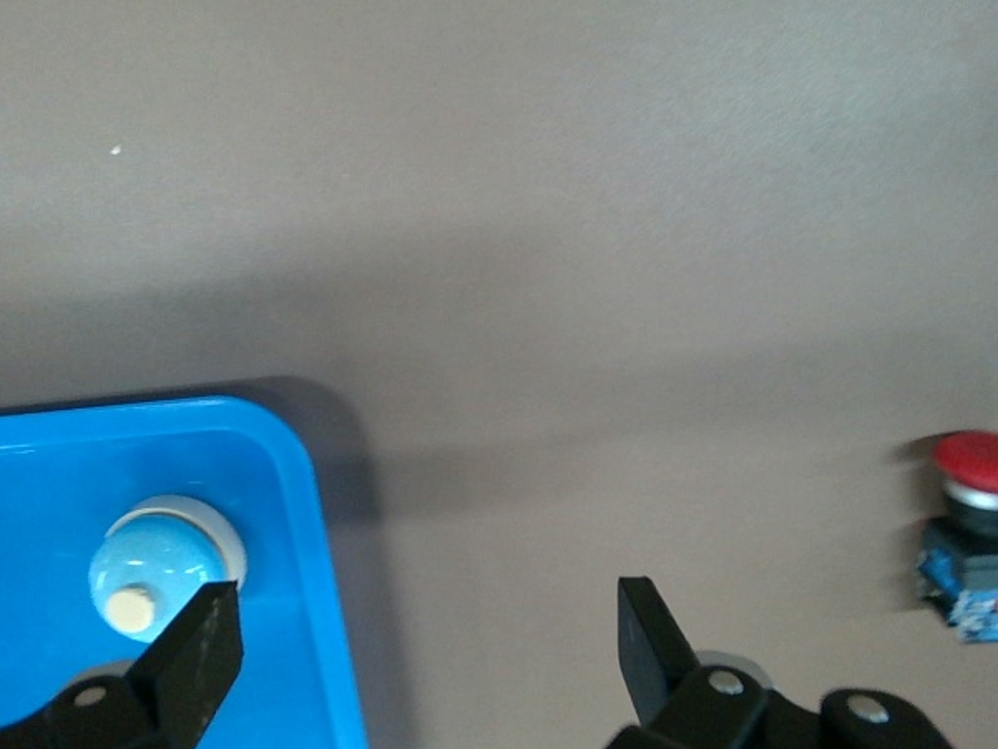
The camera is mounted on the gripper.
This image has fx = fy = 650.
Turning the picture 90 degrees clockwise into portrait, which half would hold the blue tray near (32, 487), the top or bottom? Top
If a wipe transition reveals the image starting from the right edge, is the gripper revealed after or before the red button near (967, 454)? After
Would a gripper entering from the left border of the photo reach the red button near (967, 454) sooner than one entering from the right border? No
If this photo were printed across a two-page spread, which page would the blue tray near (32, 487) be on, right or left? Left
